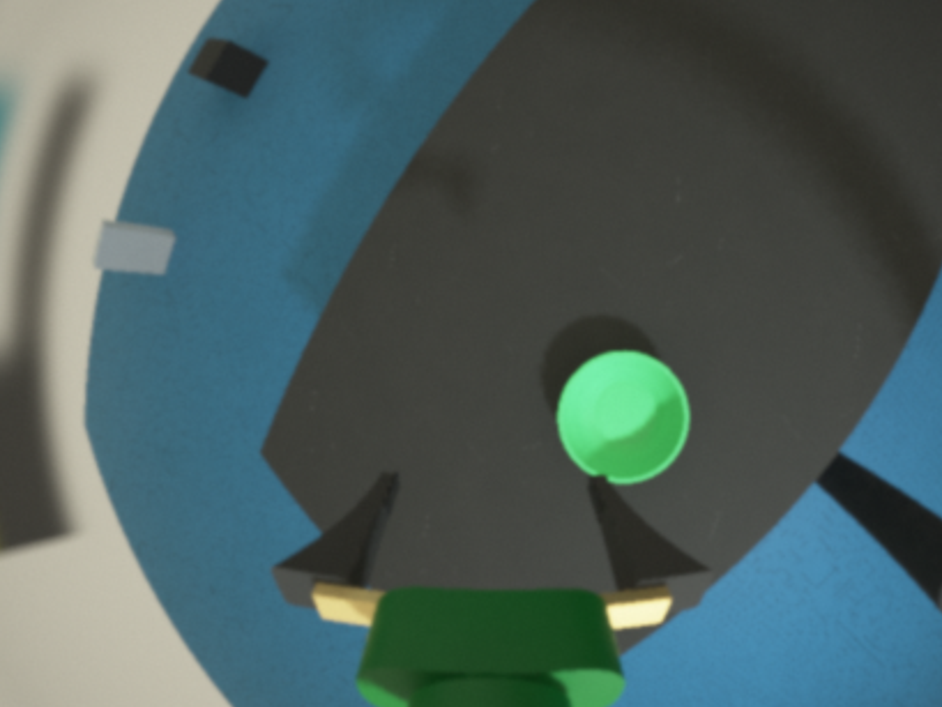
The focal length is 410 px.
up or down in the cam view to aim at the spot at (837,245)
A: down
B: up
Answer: B
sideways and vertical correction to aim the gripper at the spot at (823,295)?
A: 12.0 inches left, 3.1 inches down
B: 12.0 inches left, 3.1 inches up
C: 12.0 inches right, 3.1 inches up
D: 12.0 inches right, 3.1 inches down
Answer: C
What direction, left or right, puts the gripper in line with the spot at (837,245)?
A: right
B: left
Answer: A
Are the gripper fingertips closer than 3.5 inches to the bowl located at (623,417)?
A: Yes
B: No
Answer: B
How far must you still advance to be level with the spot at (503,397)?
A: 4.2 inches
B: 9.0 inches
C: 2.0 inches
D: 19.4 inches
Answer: B
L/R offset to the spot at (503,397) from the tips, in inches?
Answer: 0.4 inches right.
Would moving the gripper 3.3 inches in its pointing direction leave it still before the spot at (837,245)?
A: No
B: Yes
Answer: B
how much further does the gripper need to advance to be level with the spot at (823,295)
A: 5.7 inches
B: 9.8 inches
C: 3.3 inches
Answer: A
